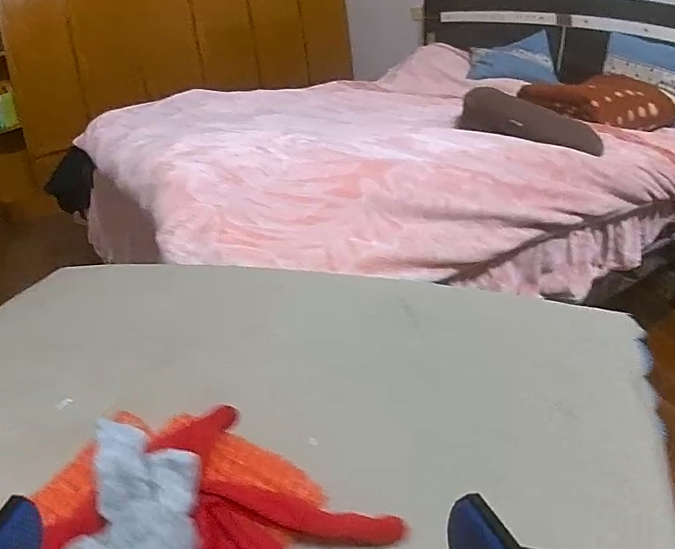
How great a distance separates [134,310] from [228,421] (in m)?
0.205

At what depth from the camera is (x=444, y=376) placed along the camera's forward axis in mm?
296

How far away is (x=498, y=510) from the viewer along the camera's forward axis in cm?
20.4

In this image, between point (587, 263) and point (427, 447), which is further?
point (587, 263)

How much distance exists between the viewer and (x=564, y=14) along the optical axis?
1.905 metres

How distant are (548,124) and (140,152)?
79.7 centimetres

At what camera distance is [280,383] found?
0.294m

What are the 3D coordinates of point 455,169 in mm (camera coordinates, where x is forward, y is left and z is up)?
(735, -182, 163)

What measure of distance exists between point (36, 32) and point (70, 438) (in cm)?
290.8

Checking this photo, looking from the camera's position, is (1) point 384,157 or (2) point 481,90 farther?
(2) point 481,90

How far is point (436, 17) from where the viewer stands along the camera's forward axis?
2580 mm

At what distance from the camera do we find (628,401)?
0.271 metres

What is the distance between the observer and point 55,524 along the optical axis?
0.494ft

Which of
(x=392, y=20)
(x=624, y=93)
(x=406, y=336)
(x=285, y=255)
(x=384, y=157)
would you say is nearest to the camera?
(x=406, y=336)

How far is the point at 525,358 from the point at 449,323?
6.3 centimetres

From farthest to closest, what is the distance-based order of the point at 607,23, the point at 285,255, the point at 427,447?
the point at 607,23
the point at 285,255
the point at 427,447

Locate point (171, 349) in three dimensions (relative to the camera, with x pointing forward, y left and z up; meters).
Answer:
(0.332, 0.116, -0.052)

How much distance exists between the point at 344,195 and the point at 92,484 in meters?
0.519

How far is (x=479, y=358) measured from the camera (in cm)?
31.2

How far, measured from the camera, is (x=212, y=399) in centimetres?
28.1

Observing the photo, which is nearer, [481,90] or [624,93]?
[481,90]

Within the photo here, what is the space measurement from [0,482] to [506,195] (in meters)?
0.736

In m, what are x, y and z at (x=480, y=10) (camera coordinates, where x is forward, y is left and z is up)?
(2.312, -0.804, 1.416)
